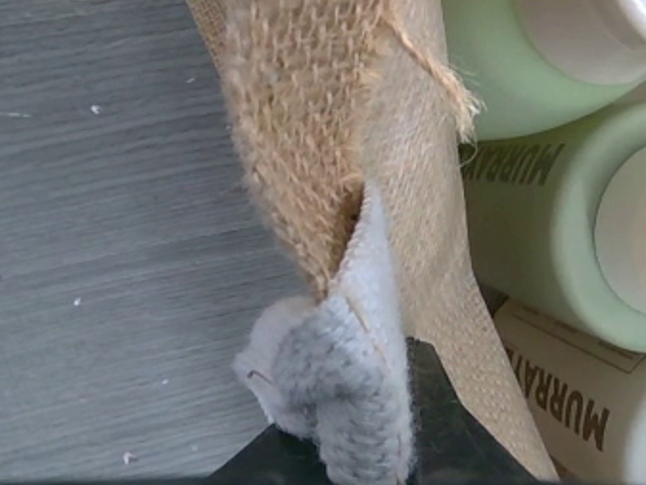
- What's the depth of the surface at <83, 60> in this frame? In cm, please.
- about 28.3 centimeters
- Which one is less deep in the scene, the surface at <547, 399> or the surface at <317, 401>?
- the surface at <317, 401>
- How far apart, point to point, are the surface at <351, 445> and the surface at <83, 60>? In cm, please.
- about 23.9 centimeters
- Find the distance between the surface at <487, 158> and the camera. In cm, please.
- about 23.0 centimeters
- What's the straight distance from the surface at <317, 401> over to the surface at <482, 221>? In cm, please.
- about 16.0 centimeters
- What's the as-the-crow-flies distance from the surface at <547, 399> to the surface at <583, 18>? In cm, please.
- about 13.1 centimeters
- Quick sanity check: the surface at <482, 221> more than 10 centimeters out from the camera?
- yes
- Along the viewing direction, how far away is the surface at <583, 18>? In cm, please.
- about 13.6 centimeters
